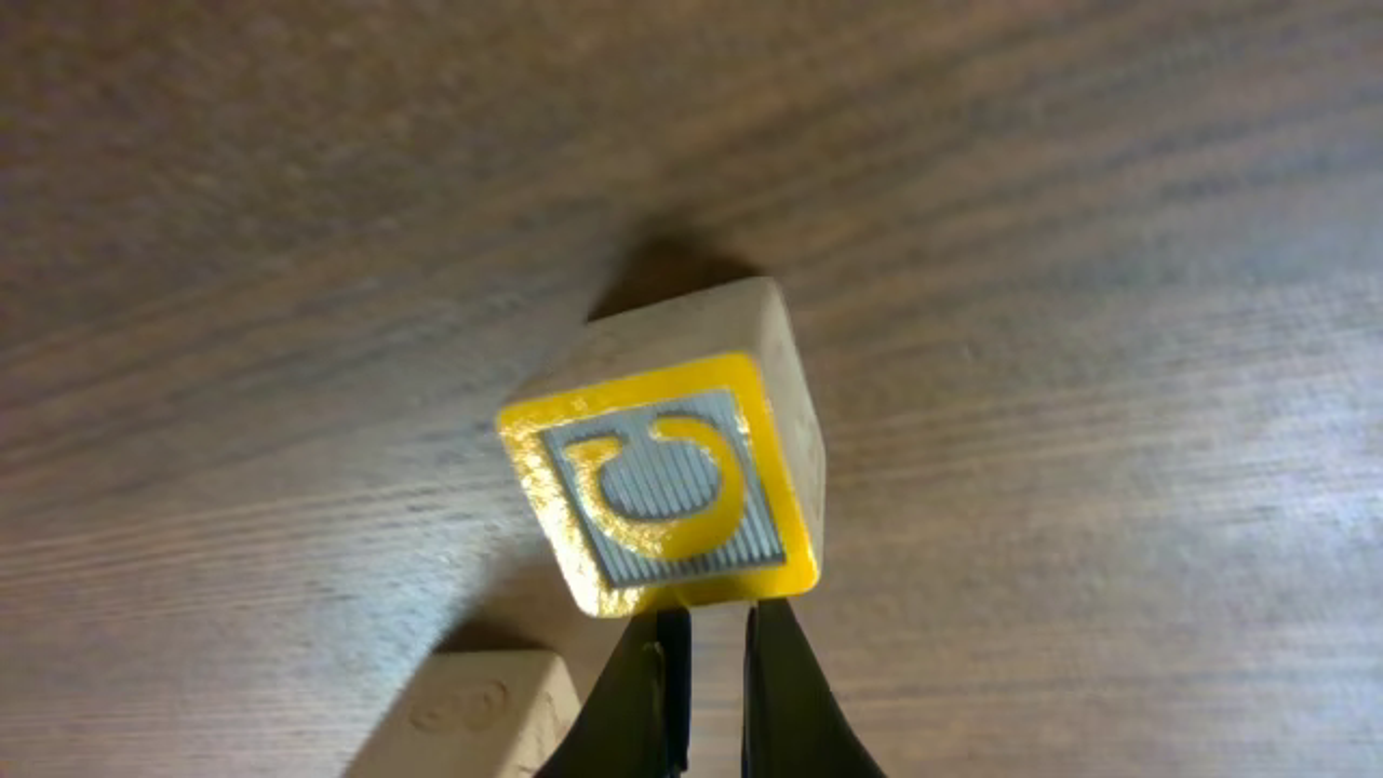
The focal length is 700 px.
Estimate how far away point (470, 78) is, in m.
0.093
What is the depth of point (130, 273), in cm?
11.6
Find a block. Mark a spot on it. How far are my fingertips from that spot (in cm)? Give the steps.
Where the fingertips would meet: pixel (686, 638), depth ~ 9.5 cm
Block: pixel (660, 431), depth ~ 7.6 cm
Ahead = object depth - fingertip depth = 7.6 - 9.5 = -1.9 cm
Right of the fingertips ~ -0.3 cm
Down from the fingertips ~ -2.9 cm
Straight-line distance = sqrt(ahead**2 + right**2 + down**2) = sqrt((-1.9)**2 + (-0.3)**2 + (-2.9)**2) = 3.5 cm
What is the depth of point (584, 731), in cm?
6.2
